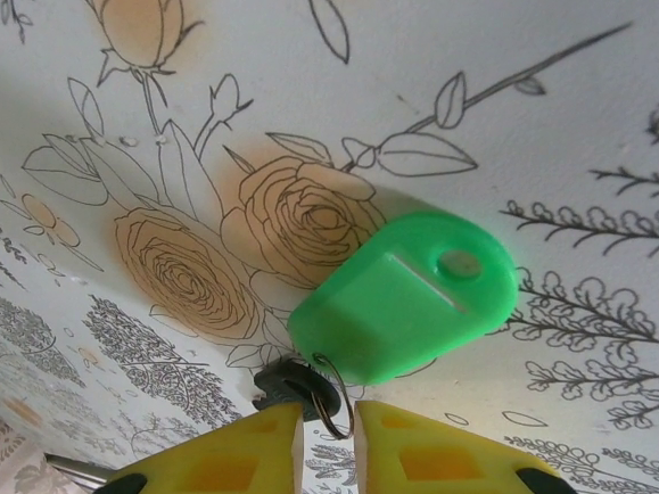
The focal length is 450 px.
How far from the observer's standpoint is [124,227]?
0.313ft

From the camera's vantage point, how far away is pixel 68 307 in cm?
14.4

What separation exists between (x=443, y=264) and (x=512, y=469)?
32 millimetres

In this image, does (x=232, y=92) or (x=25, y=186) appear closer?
(x=232, y=92)

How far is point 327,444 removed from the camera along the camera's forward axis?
4.77 inches

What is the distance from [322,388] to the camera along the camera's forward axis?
0.10 m

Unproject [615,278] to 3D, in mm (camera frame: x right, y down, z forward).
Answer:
(34, 4, 53)

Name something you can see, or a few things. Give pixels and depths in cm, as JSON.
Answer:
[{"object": "green key", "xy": [406, 296], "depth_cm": 6.6}, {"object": "table", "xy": [549, 120], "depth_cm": 4.5}]

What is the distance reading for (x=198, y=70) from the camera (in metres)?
0.06

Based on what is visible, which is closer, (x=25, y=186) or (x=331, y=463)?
(x=25, y=186)

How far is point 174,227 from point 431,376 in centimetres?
5.6

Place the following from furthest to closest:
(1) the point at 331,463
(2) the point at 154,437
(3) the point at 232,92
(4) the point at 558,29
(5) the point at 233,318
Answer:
(2) the point at 154,437
(1) the point at 331,463
(5) the point at 233,318
(3) the point at 232,92
(4) the point at 558,29

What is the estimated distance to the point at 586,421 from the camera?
0.231 feet

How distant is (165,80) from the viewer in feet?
0.21

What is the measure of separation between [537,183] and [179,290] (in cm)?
8.0

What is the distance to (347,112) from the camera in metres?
0.06

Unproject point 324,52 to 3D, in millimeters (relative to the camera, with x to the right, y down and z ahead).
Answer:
(-1, -22, 51)

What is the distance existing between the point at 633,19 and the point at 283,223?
50 millimetres
